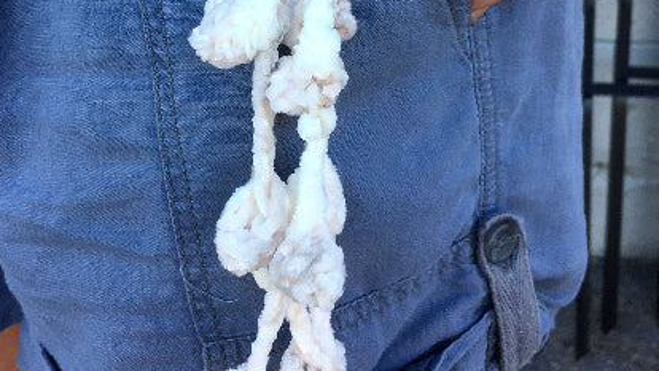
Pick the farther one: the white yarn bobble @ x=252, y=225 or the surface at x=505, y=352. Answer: surface at x=505, y=352
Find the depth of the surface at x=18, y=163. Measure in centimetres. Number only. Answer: 67.2
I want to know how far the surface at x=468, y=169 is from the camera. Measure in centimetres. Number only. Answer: 71.2
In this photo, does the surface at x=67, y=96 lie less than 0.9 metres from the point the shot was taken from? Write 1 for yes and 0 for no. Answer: 1
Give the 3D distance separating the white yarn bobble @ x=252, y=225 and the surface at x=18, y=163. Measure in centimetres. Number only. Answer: 12.3
